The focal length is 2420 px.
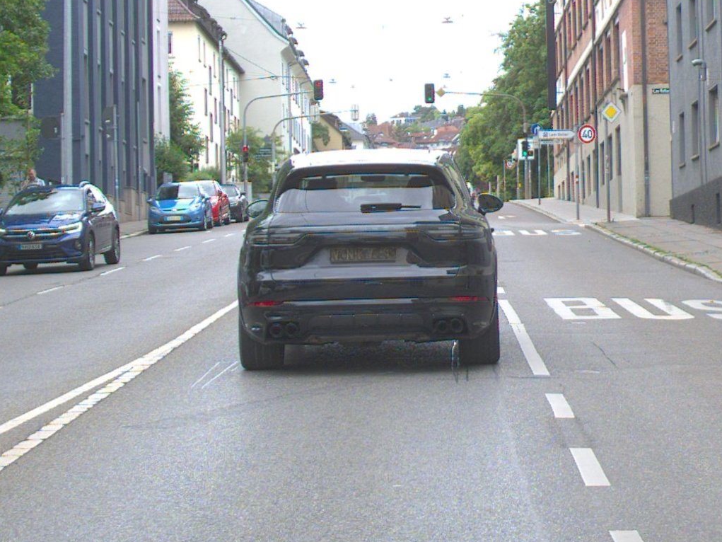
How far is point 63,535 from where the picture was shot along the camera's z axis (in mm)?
10785

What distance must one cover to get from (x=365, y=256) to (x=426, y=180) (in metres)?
0.85

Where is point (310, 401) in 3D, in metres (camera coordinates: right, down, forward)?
(-0.35, 0.88, 16.57)

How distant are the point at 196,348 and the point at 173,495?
9.02 metres

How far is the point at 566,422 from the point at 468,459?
1938mm

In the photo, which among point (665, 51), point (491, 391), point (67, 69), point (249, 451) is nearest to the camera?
point (249, 451)

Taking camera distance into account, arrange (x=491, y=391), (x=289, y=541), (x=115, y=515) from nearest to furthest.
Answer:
(x=289, y=541), (x=115, y=515), (x=491, y=391)

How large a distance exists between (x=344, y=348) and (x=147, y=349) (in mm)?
4185

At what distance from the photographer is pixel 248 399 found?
1670cm

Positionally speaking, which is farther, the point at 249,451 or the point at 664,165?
the point at 664,165

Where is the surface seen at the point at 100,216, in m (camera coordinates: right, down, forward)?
(-4.47, -0.94, 41.86)

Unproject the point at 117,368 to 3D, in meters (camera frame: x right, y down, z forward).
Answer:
(-1.97, 0.78, 19.75)

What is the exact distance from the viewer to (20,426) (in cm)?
1546

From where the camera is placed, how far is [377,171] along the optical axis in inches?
695

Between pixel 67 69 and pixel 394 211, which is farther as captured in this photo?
pixel 67 69

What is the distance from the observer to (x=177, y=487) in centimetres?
1220

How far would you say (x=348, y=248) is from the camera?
17.3 metres

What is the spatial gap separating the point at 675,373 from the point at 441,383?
209cm

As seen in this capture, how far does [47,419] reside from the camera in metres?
15.7

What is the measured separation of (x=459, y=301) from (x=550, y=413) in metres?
2.07

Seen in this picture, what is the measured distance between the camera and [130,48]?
263 ft

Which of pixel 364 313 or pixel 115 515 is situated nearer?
pixel 115 515

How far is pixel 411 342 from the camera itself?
56.9 feet
